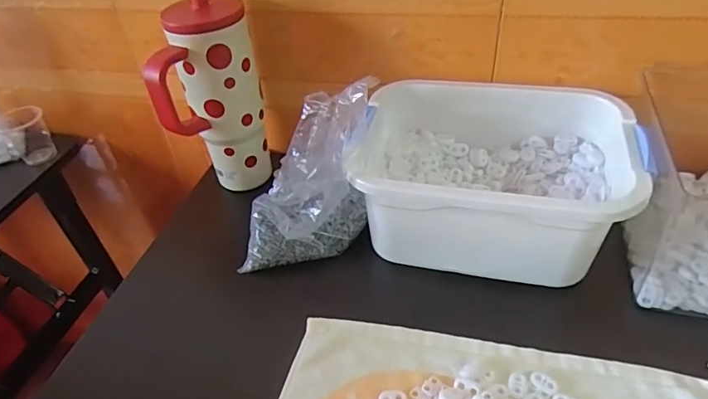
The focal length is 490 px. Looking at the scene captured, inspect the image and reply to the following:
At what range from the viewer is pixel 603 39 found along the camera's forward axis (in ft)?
1.598

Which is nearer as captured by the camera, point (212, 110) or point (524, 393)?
point (524, 393)

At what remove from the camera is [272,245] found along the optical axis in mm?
509

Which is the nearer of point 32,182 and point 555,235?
point 555,235

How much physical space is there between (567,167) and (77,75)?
70.0 cm

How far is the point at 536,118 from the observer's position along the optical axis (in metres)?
0.541

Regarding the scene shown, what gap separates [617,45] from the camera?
48.8 centimetres

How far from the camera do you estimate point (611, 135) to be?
19.61 inches

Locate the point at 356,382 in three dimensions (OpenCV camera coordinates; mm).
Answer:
(2, 154, 402)

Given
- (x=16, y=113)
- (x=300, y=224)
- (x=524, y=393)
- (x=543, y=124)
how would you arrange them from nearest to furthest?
(x=524, y=393)
(x=300, y=224)
(x=543, y=124)
(x=16, y=113)

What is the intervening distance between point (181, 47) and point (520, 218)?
1.213ft

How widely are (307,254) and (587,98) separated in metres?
0.327

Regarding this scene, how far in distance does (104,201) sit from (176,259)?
38.8 centimetres

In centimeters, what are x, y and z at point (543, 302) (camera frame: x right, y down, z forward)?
(18.8, 10.2, 48.6)

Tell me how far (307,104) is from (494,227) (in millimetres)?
215

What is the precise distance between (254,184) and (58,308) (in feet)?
1.488

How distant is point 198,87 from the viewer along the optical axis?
20.73 inches

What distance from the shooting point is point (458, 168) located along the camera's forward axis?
0.547 meters

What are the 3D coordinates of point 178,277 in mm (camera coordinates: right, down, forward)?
(-227, 101, 619)

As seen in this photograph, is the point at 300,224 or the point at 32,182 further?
the point at 32,182

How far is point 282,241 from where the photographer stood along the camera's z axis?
51.1 cm

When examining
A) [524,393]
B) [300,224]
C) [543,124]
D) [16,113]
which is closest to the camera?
[524,393]

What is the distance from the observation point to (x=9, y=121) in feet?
2.396
